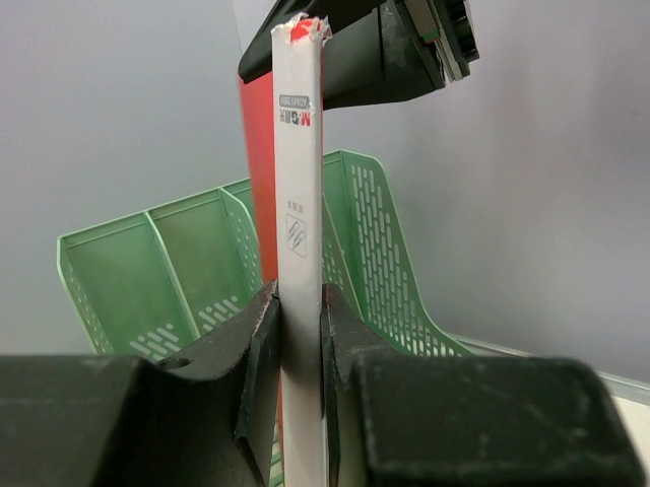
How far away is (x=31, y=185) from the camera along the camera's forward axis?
41.9 cm

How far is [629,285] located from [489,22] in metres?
0.335

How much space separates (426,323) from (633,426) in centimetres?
22.8

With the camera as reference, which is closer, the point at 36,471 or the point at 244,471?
the point at 36,471

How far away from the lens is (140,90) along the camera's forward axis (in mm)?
498

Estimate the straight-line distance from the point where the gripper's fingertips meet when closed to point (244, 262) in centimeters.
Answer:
31.9

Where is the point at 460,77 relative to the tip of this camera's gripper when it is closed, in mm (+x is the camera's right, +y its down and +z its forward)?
(76, -100, 45)

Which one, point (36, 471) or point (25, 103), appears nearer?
point (36, 471)

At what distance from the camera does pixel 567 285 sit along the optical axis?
0.492 m

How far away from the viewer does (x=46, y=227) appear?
0.435m

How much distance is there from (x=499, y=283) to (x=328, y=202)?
10.20 inches

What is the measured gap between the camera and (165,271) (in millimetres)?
430

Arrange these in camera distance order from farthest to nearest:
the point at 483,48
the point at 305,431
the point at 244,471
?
the point at 483,48, the point at 305,431, the point at 244,471

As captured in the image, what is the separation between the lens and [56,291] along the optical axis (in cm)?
45.4

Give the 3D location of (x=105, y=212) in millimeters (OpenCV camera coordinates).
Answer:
(-260, -43, 484)

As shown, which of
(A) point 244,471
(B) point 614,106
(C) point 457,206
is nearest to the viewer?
(A) point 244,471

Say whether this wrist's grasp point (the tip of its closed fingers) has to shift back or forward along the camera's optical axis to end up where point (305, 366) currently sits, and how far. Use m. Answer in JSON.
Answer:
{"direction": "back", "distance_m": 0.033}

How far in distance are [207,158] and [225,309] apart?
0.787 feet

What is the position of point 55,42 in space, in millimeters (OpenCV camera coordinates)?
(-275, -216, 414)

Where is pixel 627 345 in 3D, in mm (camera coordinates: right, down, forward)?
(378, 120, 481)

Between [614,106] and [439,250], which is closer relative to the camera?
[614,106]

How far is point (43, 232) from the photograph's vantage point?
434 mm

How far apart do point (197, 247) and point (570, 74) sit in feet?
1.401

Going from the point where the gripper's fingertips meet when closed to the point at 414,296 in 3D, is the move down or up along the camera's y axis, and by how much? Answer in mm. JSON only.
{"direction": "down", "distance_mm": 42}

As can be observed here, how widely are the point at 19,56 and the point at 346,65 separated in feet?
1.243

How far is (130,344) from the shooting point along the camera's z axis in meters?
0.437

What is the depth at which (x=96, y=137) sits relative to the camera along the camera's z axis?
46.5 centimetres
